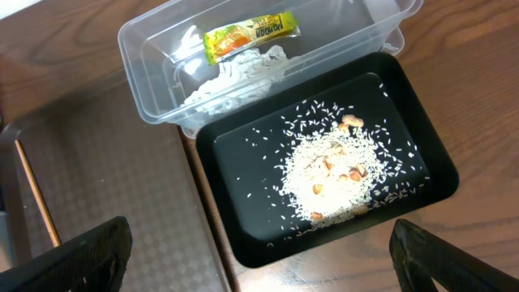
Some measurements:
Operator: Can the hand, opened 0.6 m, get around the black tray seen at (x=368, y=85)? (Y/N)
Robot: Y.
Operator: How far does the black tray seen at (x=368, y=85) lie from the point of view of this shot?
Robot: About 354 mm.
